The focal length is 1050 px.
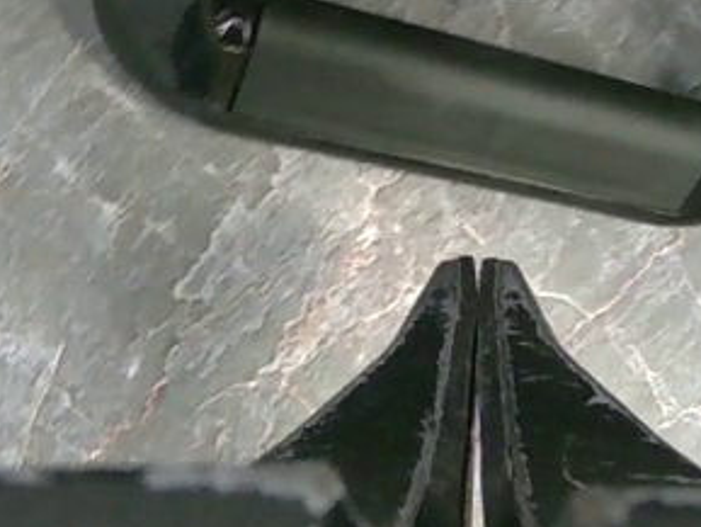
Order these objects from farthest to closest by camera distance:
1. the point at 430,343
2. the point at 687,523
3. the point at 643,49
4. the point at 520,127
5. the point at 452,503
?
the point at 643,49 → the point at 520,127 → the point at 430,343 → the point at 452,503 → the point at 687,523

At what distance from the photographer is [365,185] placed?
19.7cm

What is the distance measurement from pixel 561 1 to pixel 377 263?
0.064 m

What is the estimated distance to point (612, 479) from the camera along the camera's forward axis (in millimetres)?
76

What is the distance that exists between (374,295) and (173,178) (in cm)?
4.3

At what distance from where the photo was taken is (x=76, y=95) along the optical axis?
0.184 metres

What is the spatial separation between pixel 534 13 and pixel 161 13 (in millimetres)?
77

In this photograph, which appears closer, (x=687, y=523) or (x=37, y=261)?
(x=687, y=523)

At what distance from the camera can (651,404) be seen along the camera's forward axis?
0.712ft

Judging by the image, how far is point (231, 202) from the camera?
192 mm

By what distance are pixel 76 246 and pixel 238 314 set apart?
0.099 feet

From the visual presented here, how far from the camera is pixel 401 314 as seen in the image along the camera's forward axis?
0.662 ft

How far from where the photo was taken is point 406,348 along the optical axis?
0.357 ft

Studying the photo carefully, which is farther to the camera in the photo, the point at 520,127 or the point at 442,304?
the point at 520,127

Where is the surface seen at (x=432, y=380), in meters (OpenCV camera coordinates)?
(0.008, 0.011, 0.100)

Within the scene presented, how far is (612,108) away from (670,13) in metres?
0.040

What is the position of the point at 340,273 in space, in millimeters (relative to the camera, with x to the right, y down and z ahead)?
(-1, 1, 198)

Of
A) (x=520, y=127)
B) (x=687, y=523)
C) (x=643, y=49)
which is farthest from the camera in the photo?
(x=643, y=49)

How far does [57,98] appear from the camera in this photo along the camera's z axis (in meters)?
0.183

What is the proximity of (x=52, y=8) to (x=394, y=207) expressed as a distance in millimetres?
69

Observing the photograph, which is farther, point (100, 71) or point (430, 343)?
point (100, 71)

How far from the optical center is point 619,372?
214 millimetres

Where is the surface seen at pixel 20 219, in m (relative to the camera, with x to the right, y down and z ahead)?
(-0.054, -0.008, 0.184)
